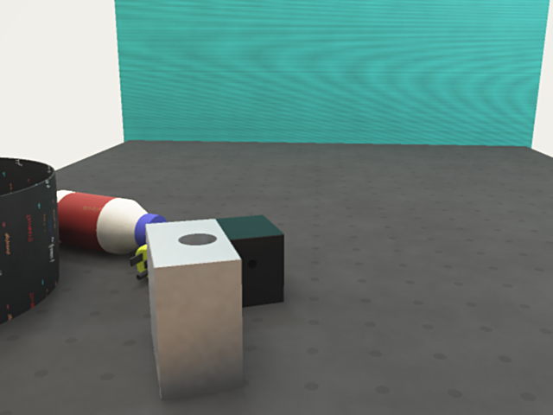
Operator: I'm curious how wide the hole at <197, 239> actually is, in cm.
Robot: 2.1 centimetres
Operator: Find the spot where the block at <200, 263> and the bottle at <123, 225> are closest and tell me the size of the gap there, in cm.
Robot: 12.6 centimetres
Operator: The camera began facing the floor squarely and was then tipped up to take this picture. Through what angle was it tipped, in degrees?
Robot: 75°
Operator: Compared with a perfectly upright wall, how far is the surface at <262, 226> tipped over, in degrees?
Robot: 90°
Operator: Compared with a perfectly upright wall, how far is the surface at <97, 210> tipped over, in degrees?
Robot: 46°
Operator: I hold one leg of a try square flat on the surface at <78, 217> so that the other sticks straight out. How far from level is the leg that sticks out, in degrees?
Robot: 25°
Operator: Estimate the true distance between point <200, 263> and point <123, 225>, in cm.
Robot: 22.0 centimetres
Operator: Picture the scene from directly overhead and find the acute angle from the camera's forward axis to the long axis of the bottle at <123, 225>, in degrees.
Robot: 64°
